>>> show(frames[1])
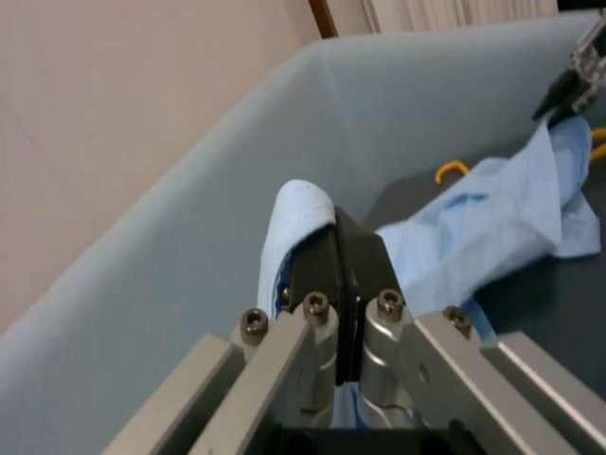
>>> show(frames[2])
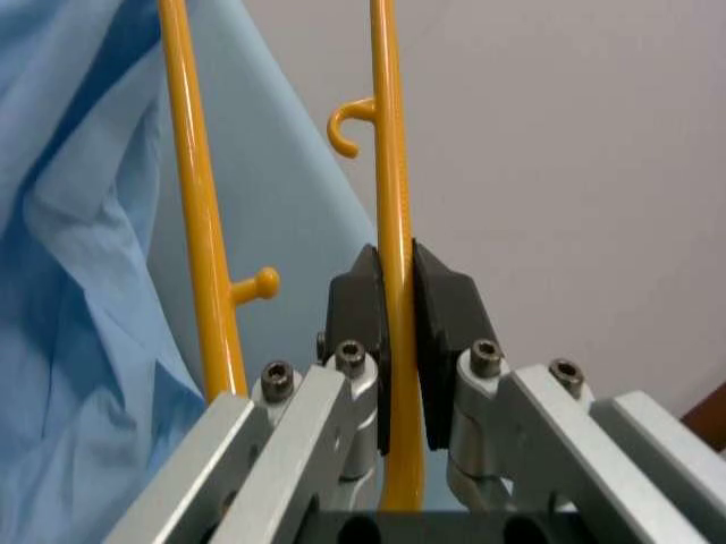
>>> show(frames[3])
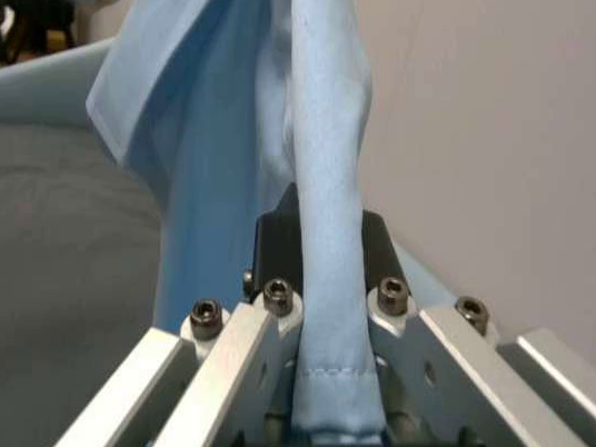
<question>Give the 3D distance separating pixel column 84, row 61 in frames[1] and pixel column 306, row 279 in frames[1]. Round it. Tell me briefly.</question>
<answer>58 cm or so.</answer>
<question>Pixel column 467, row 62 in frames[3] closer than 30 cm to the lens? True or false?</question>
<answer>false</answer>
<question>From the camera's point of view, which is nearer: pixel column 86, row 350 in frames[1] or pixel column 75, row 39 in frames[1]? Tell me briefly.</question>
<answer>Pixel column 86, row 350 in frames[1].</answer>
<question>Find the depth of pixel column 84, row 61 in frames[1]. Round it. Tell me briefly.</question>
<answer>50 cm from the camera.</answer>
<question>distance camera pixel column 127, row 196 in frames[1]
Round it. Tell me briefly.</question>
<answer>55 cm.</answer>
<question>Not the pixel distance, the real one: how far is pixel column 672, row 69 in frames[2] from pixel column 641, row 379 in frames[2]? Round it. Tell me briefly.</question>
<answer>41 cm</answer>
